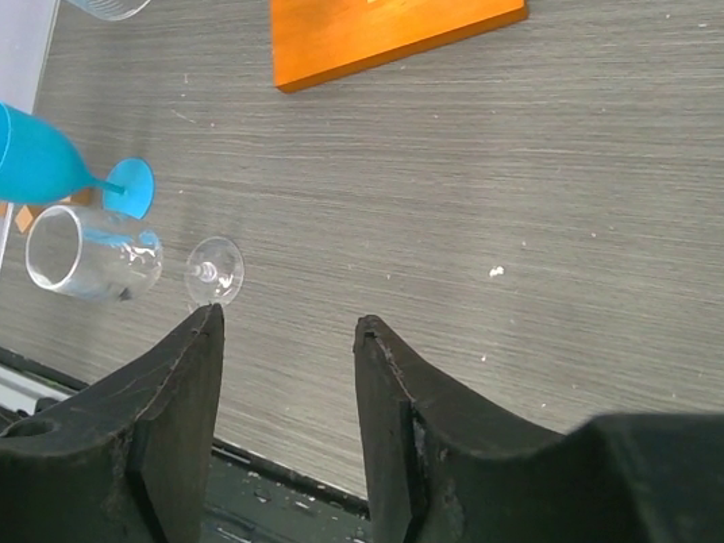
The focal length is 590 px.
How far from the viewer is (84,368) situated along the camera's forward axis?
598mm

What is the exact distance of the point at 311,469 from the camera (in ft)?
1.562

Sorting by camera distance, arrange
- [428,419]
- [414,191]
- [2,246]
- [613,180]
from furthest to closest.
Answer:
[2,246], [414,191], [613,180], [428,419]

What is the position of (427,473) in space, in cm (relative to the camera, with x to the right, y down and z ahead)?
(0.7, 2.4, 7.0)

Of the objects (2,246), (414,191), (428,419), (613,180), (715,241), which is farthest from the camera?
(2,246)

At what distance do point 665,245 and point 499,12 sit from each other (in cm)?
19.8

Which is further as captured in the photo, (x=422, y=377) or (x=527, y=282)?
(x=527, y=282)

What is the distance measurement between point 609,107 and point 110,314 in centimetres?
49.2

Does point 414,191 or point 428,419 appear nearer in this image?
point 428,419

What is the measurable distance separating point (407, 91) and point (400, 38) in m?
0.041

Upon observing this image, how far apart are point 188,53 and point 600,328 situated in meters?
0.463

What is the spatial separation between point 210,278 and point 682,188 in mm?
381

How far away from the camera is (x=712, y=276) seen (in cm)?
38.0

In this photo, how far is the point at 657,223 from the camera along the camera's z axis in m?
0.395

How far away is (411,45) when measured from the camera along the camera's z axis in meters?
0.462

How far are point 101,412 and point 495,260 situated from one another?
38.0 cm

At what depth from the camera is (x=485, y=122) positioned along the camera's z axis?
0.448 meters

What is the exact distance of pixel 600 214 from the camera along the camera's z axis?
40.9cm

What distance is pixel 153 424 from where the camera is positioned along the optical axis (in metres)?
0.077

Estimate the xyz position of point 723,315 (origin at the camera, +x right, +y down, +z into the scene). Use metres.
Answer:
(0.216, 0.026, 0.376)

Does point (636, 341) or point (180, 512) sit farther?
point (636, 341)

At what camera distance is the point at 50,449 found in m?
0.060

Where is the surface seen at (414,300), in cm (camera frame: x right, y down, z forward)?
(3.8, 2.2, 45.6)
